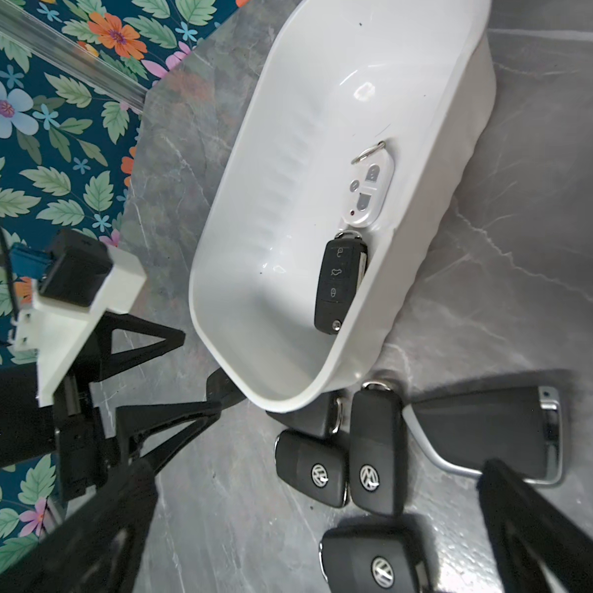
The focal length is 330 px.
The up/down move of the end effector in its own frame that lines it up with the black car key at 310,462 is 4.1 in down.
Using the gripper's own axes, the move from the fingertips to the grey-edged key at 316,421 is 0.3 in to the right, 3.3 in down and 3.9 in forward.
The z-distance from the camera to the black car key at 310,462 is 8.6 in.
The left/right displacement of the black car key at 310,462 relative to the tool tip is 0.1 in to the right.
